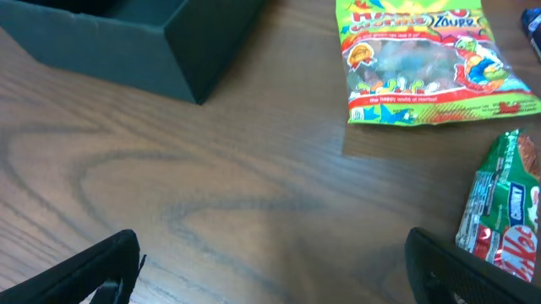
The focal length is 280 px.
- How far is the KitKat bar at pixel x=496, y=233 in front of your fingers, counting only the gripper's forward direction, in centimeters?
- 5.1 centimeters or so.
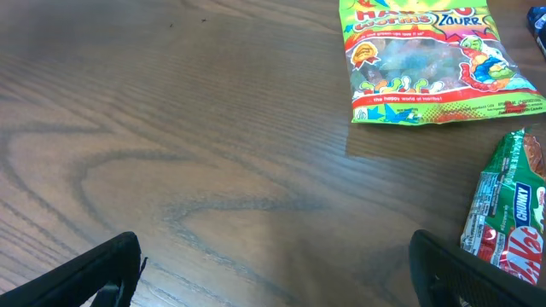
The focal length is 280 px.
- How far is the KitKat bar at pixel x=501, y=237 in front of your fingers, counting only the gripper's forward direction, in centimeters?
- 5.0 centimeters or so.
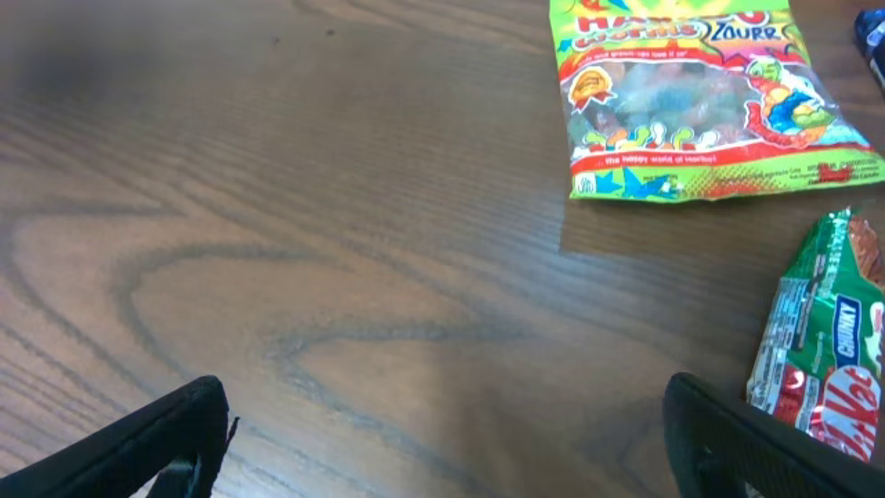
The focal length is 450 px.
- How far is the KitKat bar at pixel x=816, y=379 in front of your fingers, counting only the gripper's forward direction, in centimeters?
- 5.1 centimeters or so.
